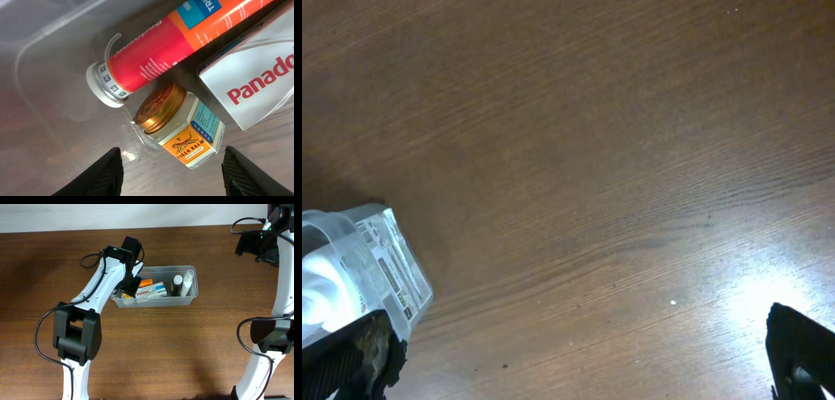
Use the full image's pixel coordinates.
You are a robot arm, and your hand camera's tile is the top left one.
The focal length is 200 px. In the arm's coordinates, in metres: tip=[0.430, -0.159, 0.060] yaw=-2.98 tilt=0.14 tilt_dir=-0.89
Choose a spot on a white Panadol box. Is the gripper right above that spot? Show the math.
White Panadol box: at (270, 76)
Spot straight below the gripper: (175, 131)
Offset right in the picture ≈ 0.055 m
Offset up in the picture ≈ 0.033 m
Picture right, in the arm's axes = (cos(yaw), sin(yaw)) = (cos(-2.98), sin(-2.98)) = (-0.987, -0.161)
Picture up, in the arm's axes = (-sin(yaw), cos(yaw)) = (0.161, -0.987)
Move = offset right × picture right + offset up × picture up = 0.055 × (-0.987, -0.161) + 0.033 × (0.161, -0.987) = (-0.049, -0.041) m
Goal = tip + move = (0.430, -0.159) + (-0.049, -0.041) = (0.381, -0.200) m
Length of the move = √((-0.049)² + (-0.041)²) = 0.064 m
Lined up (within 0.02 m)? 0.064 ≥ 0.02, so no
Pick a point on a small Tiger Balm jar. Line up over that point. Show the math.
Small Tiger Balm jar: at (183, 127)
Spot straight below the gripper: (175, 131)
Offset right in the picture ≈ 0.005 m
Offset up in the picture ≈ 0.004 m
Picture right, in the arm's axes = (cos(yaw), sin(yaw)) = (cos(-2.98), sin(-2.98)) = (-0.987, -0.161)
Picture up, in the arm's axes = (-sin(yaw), cos(yaw)) = (0.161, -0.987)
Move = offset right × picture right + offset up × picture up = 0.005 × (-0.987, -0.161) + 0.004 × (0.161, -0.987) = (-0.004, -0.005) m
Goal = tip + move = (0.430, -0.159) + (-0.004, -0.005) = (0.426, -0.164) m
Length of the move = √((-0.004)² + (-0.005)²) = 0.006 m
Already lined up (within 0.02 m)? 0.006 < 0.02, so yes
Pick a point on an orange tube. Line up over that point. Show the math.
Orange tube: at (204, 32)
Spot straight below the gripper: (175, 131)
Offset right in the picture ≈ 0.014 m
Offset up in the picture ≈ 0.057 m
Picture right, in the arm's axes = (cos(yaw), sin(yaw)) = (cos(-2.98), sin(-2.98)) = (-0.987, -0.161)
Picture up, in the arm's axes = (-sin(yaw), cos(yaw)) = (0.161, -0.987)
Move = offset right × picture right + offset up × picture up = 0.014 × (-0.987, -0.161) + 0.057 × (0.161, -0.987) = (-0.005, -0.059) m
Goal = tip + move = (0.430, -0.159) + (-0.005, -0.059) = (0.425, -0.218) m
Length of the move = √((-0.005)² + (-0.059)²) = 0.059 m
Already lined up (within 0.02 m)? 0.059 ≥ 0.02, so no
